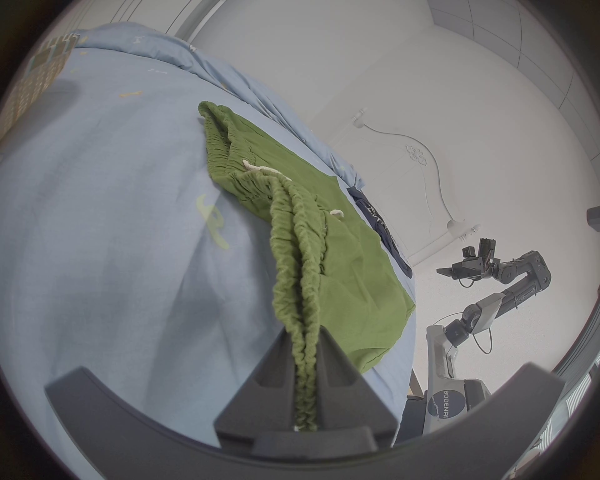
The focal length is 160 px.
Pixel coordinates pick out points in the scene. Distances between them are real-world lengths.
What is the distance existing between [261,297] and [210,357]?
0.169ft

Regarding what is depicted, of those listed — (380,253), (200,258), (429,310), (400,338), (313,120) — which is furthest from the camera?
(313,120)

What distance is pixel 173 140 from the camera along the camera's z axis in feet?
0.403

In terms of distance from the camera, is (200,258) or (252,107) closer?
(200,258)

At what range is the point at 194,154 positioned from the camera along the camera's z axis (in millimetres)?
136

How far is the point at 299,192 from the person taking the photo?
104 mm

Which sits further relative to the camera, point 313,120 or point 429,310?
point 313,120

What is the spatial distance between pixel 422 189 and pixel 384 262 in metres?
1.024

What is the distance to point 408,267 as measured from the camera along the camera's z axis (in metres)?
0.684

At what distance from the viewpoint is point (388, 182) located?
3.762 ft

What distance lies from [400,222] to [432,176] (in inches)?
17.07

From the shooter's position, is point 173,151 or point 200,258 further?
point 173,151

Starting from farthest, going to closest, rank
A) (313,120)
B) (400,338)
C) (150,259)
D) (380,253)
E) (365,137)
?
(313,120) > (365,137) > (380,253) > (400,338) > (150,259)

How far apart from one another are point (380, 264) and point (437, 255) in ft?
3.225

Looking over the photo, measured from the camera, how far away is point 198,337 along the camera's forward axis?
67mm

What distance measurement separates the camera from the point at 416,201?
1024 mm

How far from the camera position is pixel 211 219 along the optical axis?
0.374 ft

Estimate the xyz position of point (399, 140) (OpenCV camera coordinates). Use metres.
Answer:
(0.822, -0.826, 1.070)

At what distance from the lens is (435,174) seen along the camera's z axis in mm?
921

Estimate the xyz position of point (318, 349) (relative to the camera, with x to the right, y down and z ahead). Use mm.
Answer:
(9, 49, 64)

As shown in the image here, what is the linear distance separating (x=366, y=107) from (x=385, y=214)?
3.651ft

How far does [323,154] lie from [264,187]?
2.501 feet

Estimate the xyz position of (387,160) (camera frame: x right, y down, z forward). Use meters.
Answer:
(0.721, -0.656, 1.146)
